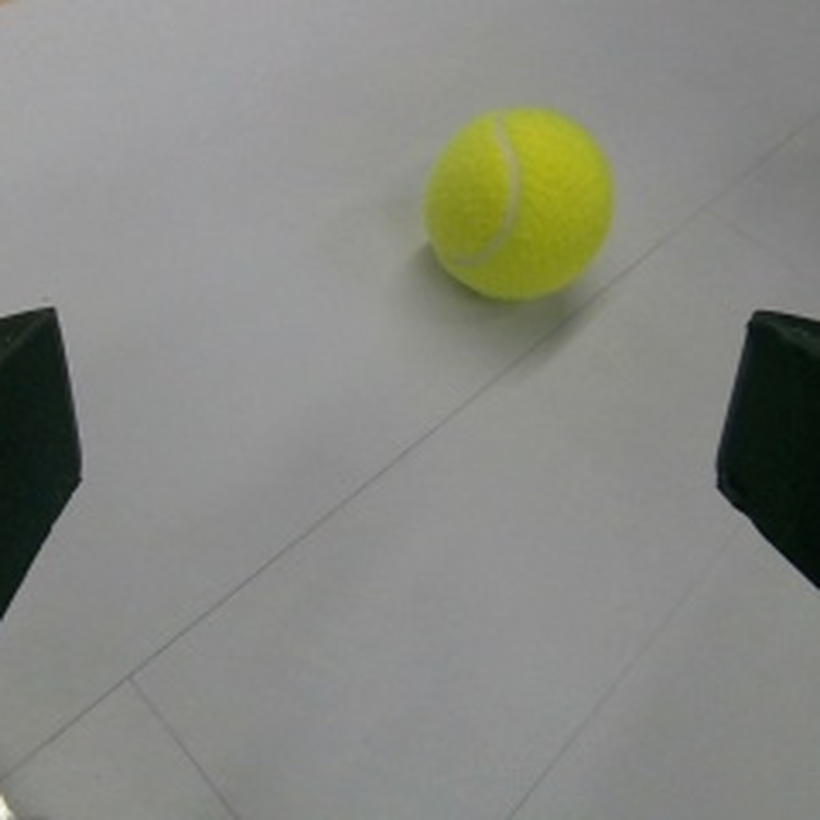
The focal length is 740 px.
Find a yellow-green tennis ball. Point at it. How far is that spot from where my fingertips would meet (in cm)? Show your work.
Where the fingertips would meet: pixel (384, 378), depth ≈ 10.8 cm
Yellow-green tennis ball: pixel (521, 186), depth ≈ 23.7 cm
Forward = object depth − fingertip depth = 23.7 − 10.8 = 12.9 cm
Right of the fingertips ≈ 4.9 cm
Down from the fingertips ≈ -6.7 cm
Distance = √(forward² + right² + down²) = √(12.9² + 4.9² + (-6.7)²) = 15.3 cm
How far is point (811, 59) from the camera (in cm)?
42.4
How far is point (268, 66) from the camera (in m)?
0.35
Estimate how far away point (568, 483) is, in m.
0.24
